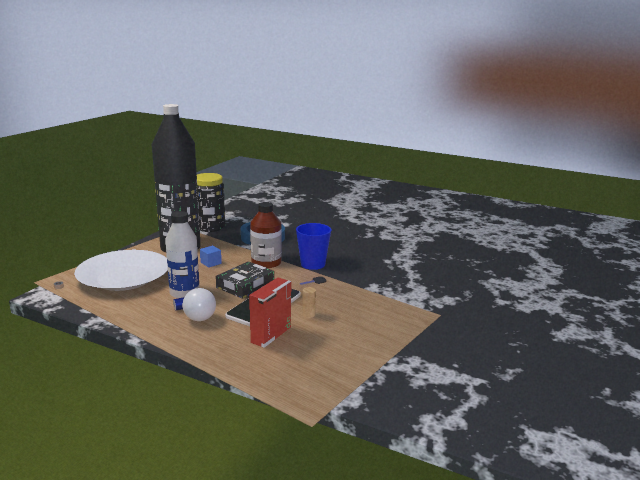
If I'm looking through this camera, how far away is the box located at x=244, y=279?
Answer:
about 1.14 m
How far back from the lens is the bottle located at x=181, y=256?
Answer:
about 1.09 m
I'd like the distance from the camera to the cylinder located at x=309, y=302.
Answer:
about 1.05 m
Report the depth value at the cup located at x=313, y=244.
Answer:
about 1.22 m
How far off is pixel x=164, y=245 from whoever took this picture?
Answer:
about 1.31 m
